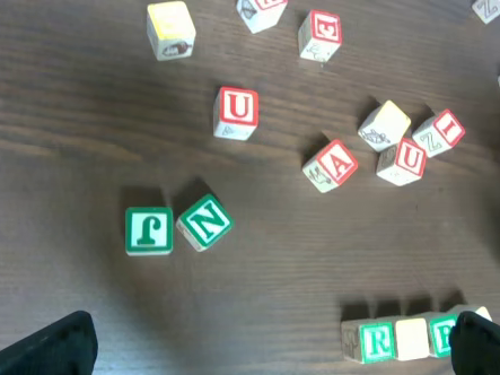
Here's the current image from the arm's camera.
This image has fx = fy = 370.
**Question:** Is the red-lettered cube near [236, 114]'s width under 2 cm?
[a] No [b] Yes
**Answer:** a

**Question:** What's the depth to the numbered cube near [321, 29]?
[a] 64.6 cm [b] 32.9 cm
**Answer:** b

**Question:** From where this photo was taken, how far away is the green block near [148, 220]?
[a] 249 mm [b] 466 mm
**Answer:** a

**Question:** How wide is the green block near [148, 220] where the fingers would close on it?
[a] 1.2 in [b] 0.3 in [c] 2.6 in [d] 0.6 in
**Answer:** a

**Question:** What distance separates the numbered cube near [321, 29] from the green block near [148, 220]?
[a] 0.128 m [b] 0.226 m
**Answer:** b

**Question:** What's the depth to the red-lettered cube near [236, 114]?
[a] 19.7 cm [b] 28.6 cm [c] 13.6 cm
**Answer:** b

